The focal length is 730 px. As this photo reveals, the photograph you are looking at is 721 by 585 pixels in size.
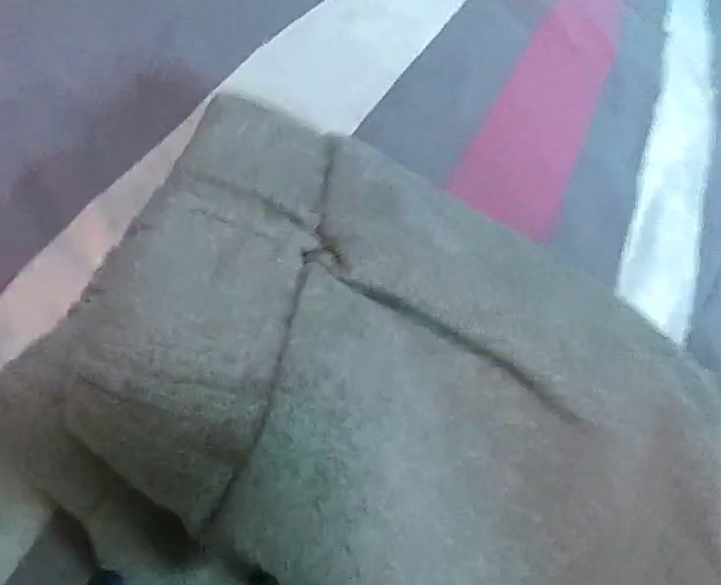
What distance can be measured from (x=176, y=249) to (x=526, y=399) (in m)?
0.120

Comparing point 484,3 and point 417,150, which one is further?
point 484,3

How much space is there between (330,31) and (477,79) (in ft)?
0.282

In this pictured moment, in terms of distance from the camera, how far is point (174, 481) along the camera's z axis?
0.157 meters

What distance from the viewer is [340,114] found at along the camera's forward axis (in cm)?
29.0

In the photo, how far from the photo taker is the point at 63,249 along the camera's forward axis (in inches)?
7.83

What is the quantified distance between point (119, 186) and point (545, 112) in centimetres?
25.2

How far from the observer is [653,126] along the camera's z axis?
0.459 meters

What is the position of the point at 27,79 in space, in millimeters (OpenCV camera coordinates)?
(-109, -78, 221)

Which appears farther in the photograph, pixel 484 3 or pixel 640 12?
pixel 640 12

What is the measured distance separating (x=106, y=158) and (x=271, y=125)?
5.5cm

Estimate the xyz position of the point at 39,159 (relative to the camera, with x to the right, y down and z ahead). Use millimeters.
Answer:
(-99, -45, 209)

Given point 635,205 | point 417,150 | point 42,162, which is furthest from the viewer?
point 635,205

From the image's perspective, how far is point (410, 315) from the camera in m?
0.219

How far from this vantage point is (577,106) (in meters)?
0.409

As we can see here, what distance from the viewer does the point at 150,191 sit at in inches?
8.81

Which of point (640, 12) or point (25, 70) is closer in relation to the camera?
point (25, 70)

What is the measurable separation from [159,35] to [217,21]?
0.030 metres

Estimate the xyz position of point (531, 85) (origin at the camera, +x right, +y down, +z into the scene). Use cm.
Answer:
(10.0, -11.8, 39.0)

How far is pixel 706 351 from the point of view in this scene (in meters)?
0.371

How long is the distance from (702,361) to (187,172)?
0.971ft

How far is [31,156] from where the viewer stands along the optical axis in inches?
8.19

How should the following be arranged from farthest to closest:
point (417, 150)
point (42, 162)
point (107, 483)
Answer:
point (417, 150)
point (42, 162)
point (107, 483)
